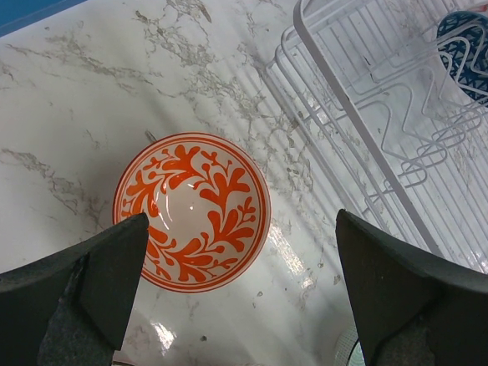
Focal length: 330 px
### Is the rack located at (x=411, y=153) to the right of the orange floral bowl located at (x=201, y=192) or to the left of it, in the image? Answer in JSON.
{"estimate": "right"}

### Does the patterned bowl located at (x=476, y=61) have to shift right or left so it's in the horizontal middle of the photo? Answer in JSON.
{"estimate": "left"}

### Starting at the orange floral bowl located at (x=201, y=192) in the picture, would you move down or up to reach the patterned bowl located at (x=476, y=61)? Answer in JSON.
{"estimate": "up"}

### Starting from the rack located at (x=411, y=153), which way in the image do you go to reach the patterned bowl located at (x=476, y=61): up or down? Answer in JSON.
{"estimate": "up"}

